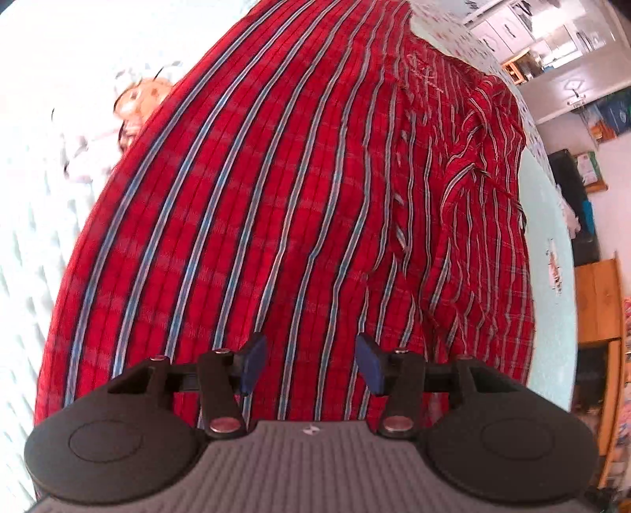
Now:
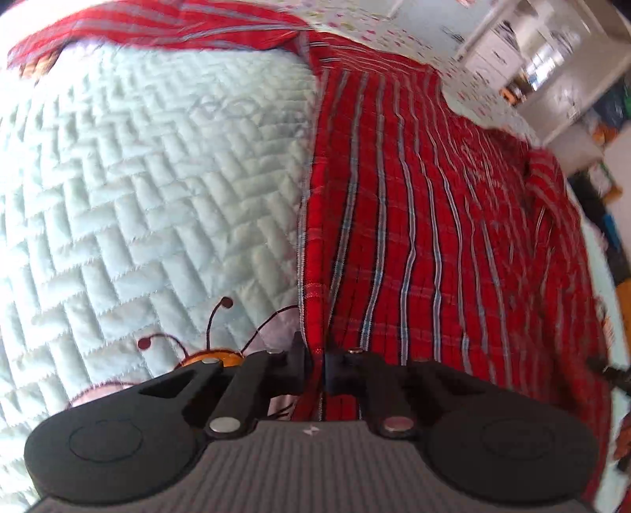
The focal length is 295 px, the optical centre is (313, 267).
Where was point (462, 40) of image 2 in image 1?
[476, 8]
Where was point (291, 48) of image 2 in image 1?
out of view
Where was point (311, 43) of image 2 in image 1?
out of view
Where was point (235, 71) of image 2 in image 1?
out of view
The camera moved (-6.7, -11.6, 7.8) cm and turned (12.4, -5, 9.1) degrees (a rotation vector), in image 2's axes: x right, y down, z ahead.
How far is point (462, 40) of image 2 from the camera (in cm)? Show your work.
In image 1: (476, 8)
Lens distortion: too large to triangulate
Depth ≈ 131.7 cm
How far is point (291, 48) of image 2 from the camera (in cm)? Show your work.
In image 1: out of view, so can't triangulate
Depth ≈ 26.7 cm
